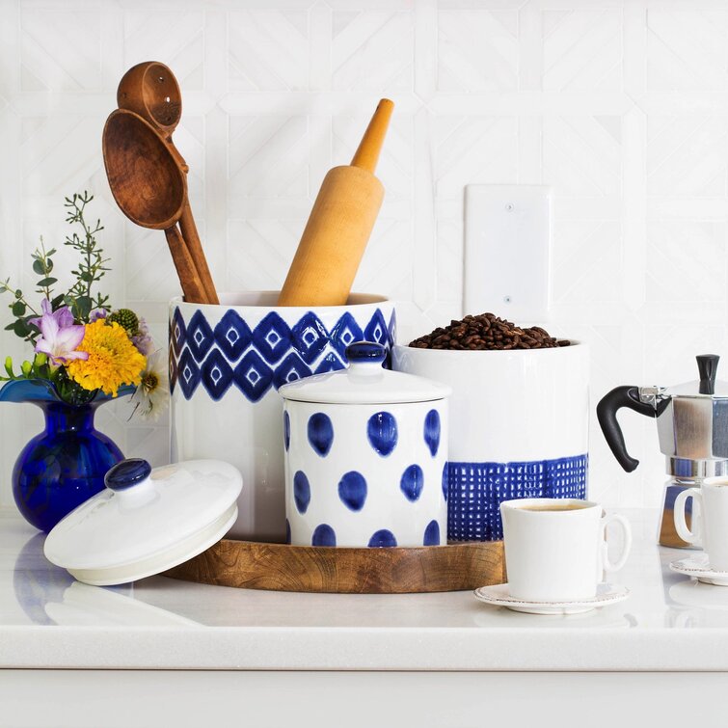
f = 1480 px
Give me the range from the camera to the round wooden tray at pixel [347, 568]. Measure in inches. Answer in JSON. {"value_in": 41.1}
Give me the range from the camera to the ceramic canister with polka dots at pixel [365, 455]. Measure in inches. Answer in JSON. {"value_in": 41.5}
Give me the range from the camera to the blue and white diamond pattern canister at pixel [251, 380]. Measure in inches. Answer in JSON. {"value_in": 44.3}
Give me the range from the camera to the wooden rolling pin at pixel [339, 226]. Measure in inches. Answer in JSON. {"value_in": 46.6}
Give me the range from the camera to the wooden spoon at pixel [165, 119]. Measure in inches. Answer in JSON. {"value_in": 46.9}
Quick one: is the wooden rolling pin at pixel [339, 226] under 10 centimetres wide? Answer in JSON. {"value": true}
